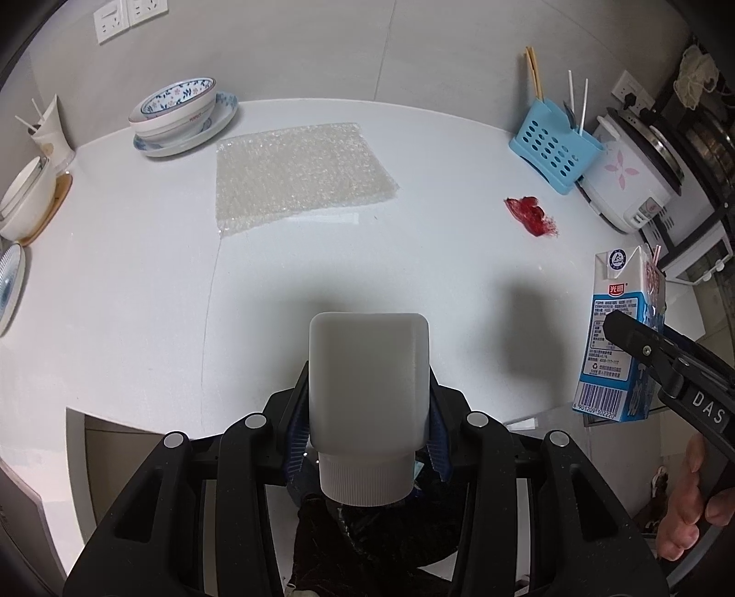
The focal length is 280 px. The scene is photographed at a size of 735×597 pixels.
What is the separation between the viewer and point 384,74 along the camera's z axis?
0.383 m

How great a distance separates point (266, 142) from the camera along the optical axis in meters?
0.345

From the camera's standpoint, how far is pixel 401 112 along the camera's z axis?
436 mm

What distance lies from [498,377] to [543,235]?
24.2 cm

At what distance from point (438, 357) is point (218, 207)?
0.294 meters

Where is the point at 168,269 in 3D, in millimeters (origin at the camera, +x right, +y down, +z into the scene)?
(-212, -35, 250)

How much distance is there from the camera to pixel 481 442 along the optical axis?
0.216 feet

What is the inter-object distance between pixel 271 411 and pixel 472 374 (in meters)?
0.220

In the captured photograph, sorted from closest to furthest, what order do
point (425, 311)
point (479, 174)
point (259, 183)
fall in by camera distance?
1. point (425, 311)
2. point (259, 183)
3. point (479, 174)

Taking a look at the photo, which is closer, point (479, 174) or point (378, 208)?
point (378, 208)

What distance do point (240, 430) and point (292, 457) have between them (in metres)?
0.017

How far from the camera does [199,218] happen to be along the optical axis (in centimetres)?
28.0

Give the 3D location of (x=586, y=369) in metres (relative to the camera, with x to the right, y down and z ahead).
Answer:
(0.140, 0.043, 0.134)

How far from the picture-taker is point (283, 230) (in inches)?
11.33

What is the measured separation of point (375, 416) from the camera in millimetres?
80

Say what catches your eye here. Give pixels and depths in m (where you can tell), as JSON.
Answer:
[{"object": "blue utensil caddy", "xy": [554, 147], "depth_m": 0.376}, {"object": "white counter", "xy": [137, 299], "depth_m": 0.230}, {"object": "red net scrap", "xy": [530, 213]}, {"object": "plate", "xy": [173, 149], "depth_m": 0.296}, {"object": "white plastic bottle", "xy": [368, 381], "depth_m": 0.082}, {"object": "rice cooker", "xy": [633, 179]}]

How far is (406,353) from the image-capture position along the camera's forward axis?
8.4 centimetres

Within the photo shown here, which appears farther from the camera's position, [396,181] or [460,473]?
[396,181]
